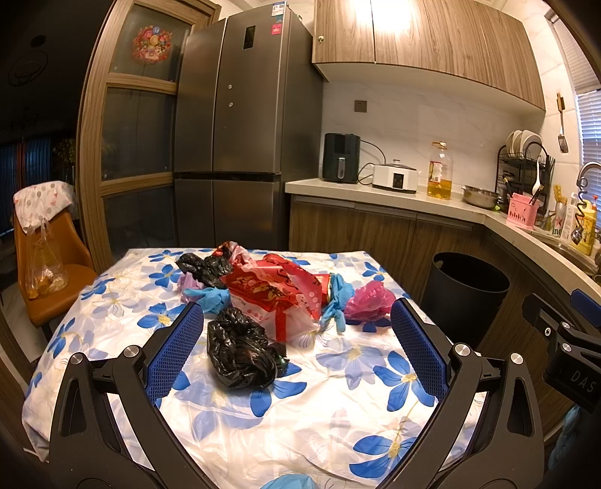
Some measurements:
Which object, the pink bag at pixel x=368, y=301 or the tall fridge at pixel x=240, y=151, has more distance to the camera?
The tall fridge

Pick the farther one: the crumpled black bag at pixel x=240, y=351 or point x=171, y=244.
Point x=171, y=244

How far does point x=411, y=93 lie from the point of view of this shot?
46.5 inches

Camera-to-point x=439, y=272 range?
16.6 inches

Calculate the distance from the crumpled black bag at pixel x=240, y=351 to the flowered tablecloth at pixel x=337, y=395.
5.3 inches

